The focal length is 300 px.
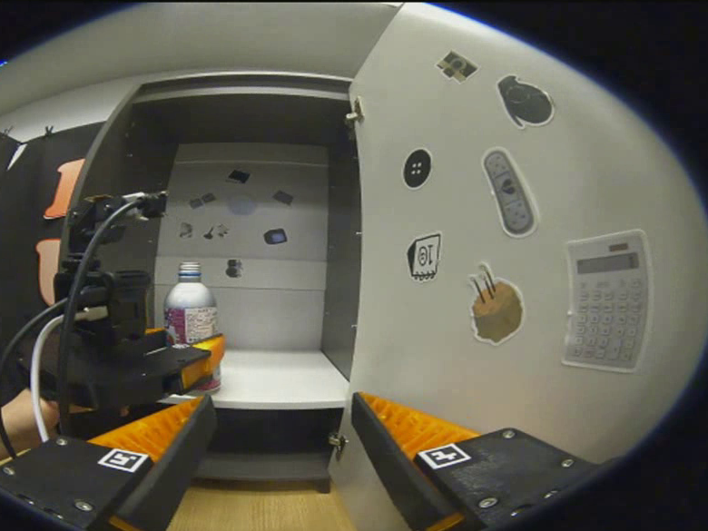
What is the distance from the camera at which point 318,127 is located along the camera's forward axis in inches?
8.32

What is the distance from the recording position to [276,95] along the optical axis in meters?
0.155

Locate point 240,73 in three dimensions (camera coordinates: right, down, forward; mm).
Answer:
(-63, -152, 146)

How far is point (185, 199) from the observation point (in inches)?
8.37

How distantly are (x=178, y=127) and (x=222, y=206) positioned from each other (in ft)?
0.293

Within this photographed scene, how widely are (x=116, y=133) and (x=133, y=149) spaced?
26 millimetres

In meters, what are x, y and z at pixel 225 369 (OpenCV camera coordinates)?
(-0.081, 0.078, 0.163)

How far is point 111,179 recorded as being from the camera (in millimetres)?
116

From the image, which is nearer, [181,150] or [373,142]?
[373,142]

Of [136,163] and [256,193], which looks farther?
[256,193]

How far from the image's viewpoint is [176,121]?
16.7cm

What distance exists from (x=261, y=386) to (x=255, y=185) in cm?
18.5

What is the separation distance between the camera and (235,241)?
8.79 inches

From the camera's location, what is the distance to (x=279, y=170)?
9.52 inches

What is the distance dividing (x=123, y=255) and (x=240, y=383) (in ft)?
0.400

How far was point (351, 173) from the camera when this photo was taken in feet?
0.663

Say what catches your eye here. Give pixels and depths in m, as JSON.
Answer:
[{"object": "cabinet shelf", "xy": [278, 379], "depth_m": 0.157}]

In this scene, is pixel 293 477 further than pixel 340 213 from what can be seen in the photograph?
No
